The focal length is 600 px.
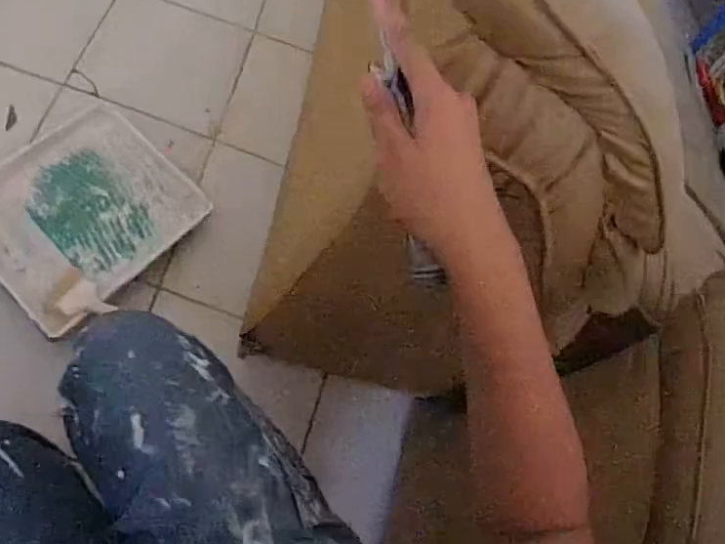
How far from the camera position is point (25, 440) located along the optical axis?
0.566 metres

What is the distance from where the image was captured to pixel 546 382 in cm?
36.5

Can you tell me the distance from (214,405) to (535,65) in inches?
14.71

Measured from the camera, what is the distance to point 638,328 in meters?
0.626

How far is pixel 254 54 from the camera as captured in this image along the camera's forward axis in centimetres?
115.9

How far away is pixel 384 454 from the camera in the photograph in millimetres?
1013

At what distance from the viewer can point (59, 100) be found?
94.1 cm

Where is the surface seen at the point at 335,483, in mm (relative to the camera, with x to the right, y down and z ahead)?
(-23, 347, 962)

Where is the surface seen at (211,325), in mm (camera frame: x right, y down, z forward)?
(-236, 85, 924)

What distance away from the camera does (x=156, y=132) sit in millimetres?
990

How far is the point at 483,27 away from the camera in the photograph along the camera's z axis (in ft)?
1.209

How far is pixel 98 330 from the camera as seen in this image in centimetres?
51.8

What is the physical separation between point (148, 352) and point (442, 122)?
331 millimetres

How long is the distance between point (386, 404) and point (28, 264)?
2.079 feet

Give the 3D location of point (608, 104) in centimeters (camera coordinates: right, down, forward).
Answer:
(17.8, -10.2, 37.9)
